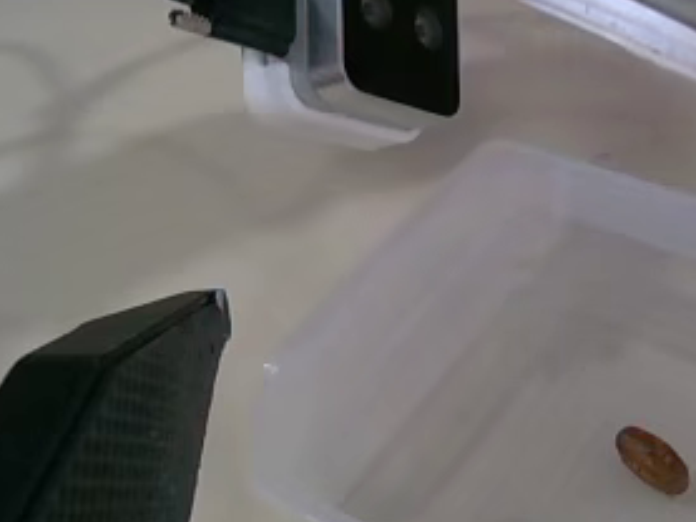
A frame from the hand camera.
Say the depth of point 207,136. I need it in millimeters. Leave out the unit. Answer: 364
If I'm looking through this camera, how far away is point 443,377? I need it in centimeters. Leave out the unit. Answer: 26.1
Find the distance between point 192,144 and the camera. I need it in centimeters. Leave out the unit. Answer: 36.3
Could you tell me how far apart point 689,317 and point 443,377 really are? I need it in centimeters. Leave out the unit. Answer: 6.9
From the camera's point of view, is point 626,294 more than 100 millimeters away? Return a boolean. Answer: True
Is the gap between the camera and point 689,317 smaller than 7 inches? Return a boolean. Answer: False
